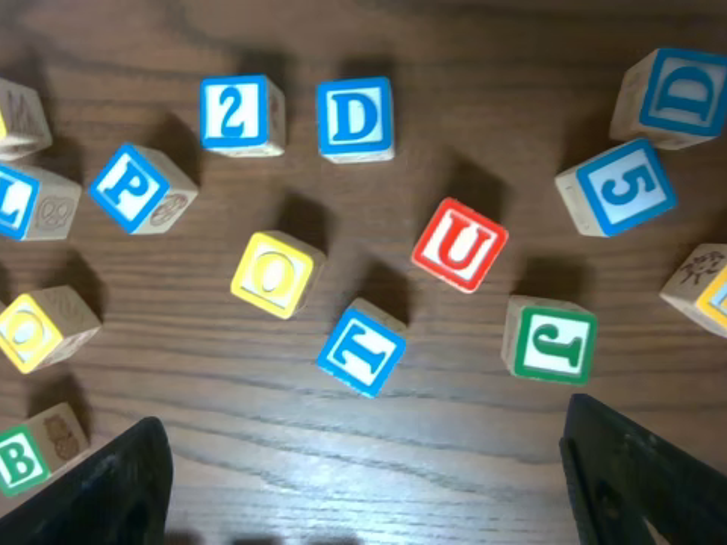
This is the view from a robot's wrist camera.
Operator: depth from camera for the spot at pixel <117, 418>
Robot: 26.2 cm
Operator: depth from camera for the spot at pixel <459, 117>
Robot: 22.7 cm
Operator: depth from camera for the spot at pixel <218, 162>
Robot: 24.2 cm
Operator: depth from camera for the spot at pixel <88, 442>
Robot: 26.4 cm
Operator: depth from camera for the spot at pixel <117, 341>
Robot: 25.7 cm
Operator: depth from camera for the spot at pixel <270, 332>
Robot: 24.7 cm
